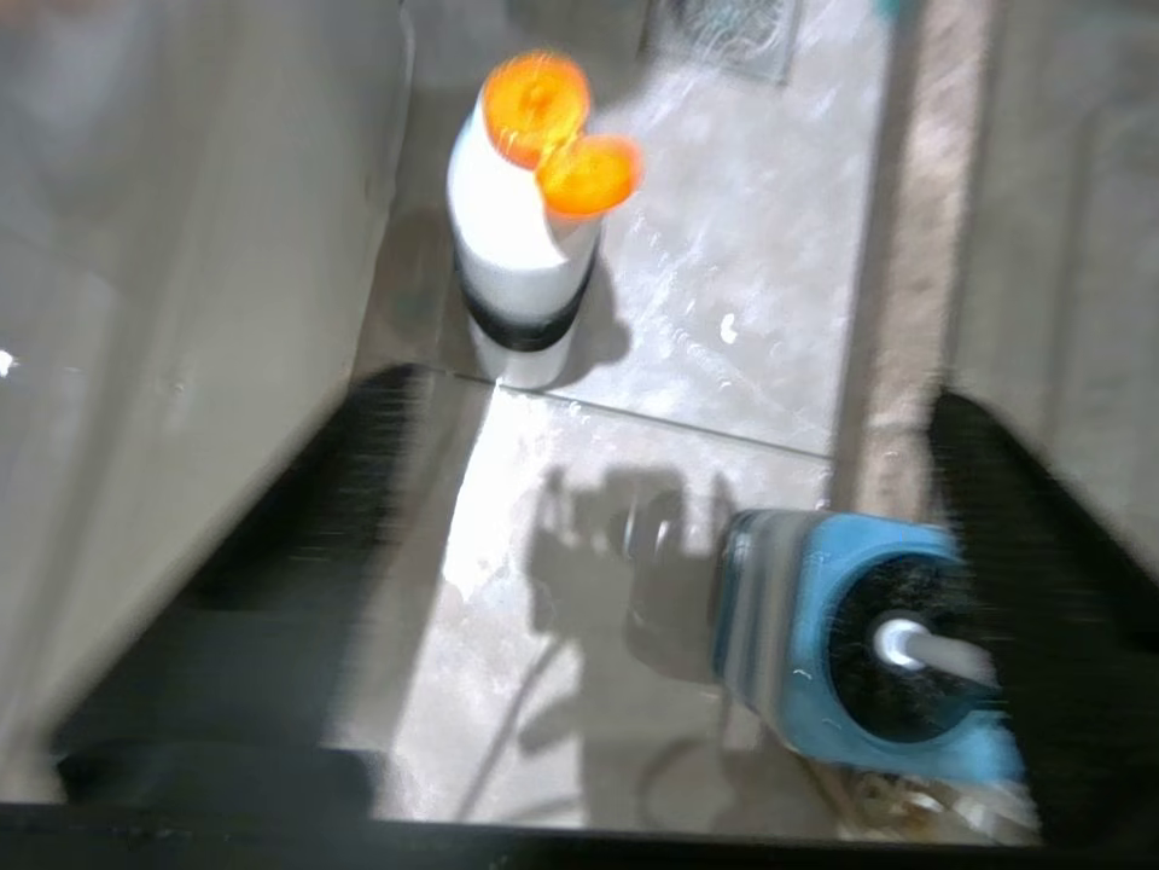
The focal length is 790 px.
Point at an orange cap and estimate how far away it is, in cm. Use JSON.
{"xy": [587, 173], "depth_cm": 22.3}
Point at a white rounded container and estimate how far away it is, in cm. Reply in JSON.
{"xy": [539, 177], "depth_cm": 23.4}
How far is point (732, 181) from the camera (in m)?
0.519
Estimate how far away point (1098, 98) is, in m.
0.518
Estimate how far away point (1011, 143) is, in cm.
48.3
